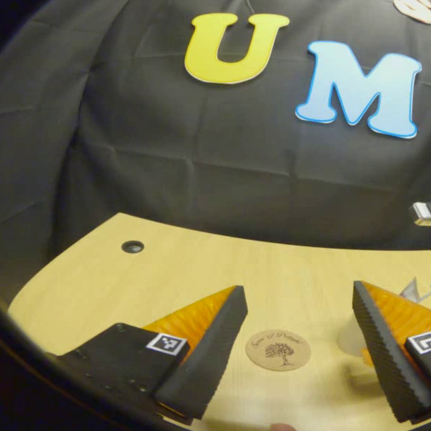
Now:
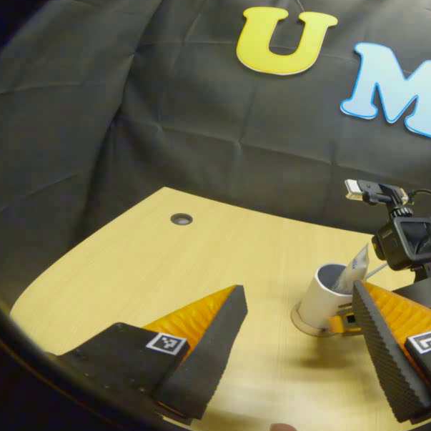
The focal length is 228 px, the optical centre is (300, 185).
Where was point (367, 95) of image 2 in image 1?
[324, 97]
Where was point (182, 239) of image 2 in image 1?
[134, 268]
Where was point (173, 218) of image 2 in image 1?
[124, 246]
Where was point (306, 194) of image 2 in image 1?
[268, 210]
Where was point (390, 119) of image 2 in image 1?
[351, 121]
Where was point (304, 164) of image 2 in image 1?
[262, 178]
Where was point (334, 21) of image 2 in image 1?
[286, 21]
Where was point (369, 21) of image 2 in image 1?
[323, 18]
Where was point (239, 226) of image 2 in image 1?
[193, 252]
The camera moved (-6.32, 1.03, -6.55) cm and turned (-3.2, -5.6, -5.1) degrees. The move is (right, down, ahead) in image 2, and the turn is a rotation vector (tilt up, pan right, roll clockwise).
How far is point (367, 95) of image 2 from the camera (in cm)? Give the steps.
Match in image 1: (324, 97)
Lens distortion: too large to triangulate
Depth ≈ 72.3 cm
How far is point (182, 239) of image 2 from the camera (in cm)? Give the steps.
Match in image 1: (134, 268)
Lens distortion: too large to triangulate
Depth ≈ 47.2 cm
